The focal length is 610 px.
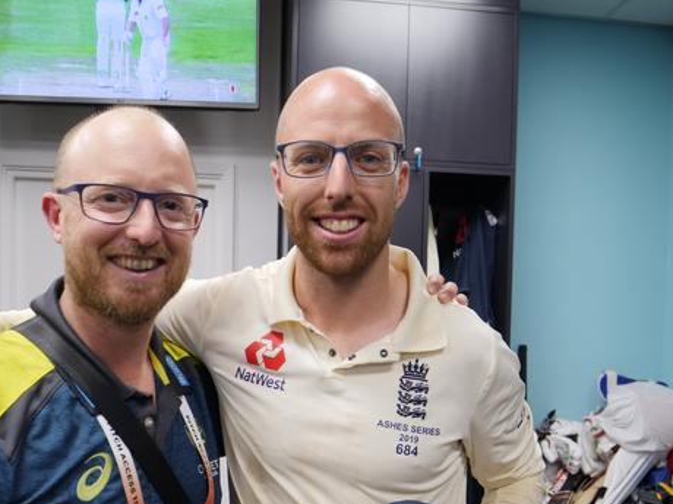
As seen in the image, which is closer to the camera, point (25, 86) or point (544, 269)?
point (25, 86)

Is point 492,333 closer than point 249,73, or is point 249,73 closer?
point 492,333

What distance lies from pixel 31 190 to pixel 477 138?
2.17 metres

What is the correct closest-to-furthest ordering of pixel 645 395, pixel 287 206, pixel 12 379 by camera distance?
pixel 12 379
pixel 287 206
pixel 645 395

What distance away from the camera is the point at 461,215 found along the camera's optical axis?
123 inches

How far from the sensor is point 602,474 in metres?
3.11

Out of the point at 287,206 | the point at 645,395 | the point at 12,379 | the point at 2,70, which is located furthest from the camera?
the point at 645,395

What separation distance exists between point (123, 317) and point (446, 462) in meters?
0.65

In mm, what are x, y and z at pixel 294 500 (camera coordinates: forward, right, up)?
(1080, -74, -443)

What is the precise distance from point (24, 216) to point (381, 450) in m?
2.53

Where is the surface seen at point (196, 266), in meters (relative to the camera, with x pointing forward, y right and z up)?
(3.09, -0.71, -0.07)

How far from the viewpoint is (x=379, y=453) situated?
109cm

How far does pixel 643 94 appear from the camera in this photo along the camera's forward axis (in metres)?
3.76

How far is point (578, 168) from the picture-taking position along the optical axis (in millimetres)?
3693

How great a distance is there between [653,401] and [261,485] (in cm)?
268

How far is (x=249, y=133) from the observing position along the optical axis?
10.2 ft

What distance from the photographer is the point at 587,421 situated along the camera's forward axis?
3316 mm

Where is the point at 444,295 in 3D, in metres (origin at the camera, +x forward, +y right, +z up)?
(1.28, 0.23, -0.09)

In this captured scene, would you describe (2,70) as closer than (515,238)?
Yes

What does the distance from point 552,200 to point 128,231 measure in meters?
3.16

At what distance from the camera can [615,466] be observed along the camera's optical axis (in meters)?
2.99

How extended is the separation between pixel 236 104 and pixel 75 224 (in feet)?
6.27

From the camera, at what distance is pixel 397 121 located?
1178 mm
